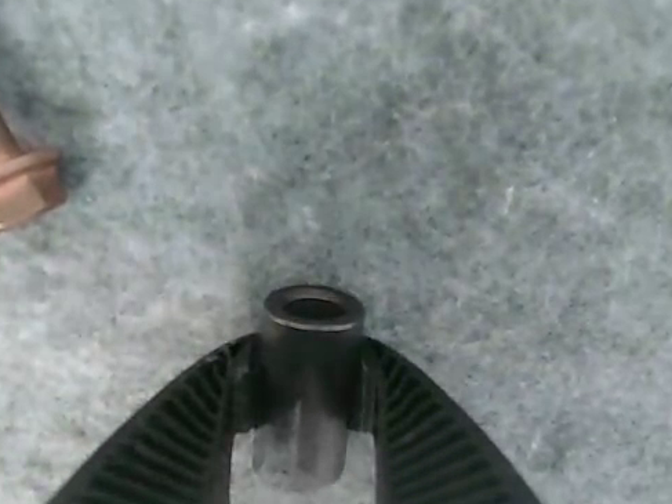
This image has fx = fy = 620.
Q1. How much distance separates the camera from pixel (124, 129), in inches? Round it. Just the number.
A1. 4

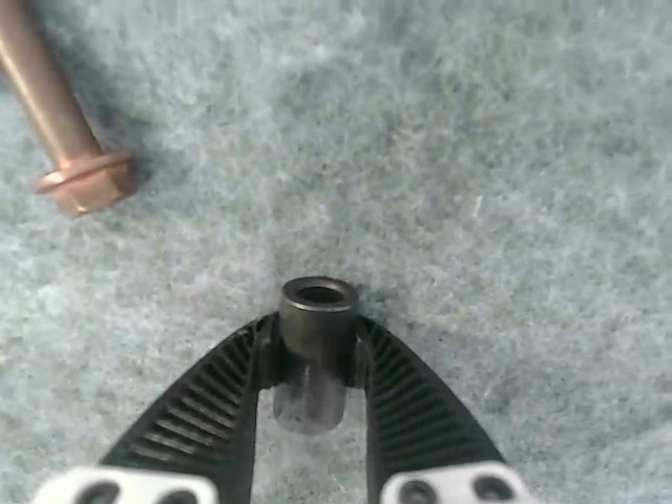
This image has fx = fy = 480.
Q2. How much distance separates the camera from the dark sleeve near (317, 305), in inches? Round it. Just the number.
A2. 4

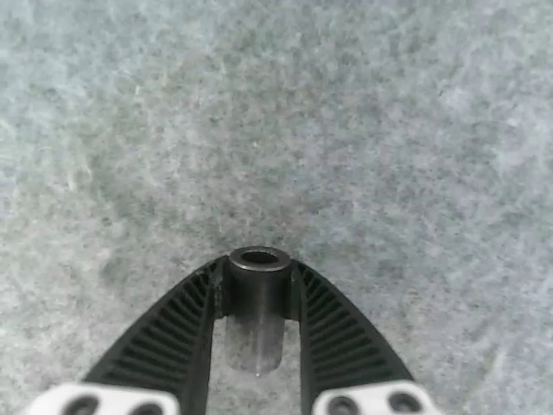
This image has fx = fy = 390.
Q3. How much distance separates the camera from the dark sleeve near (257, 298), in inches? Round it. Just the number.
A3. 4

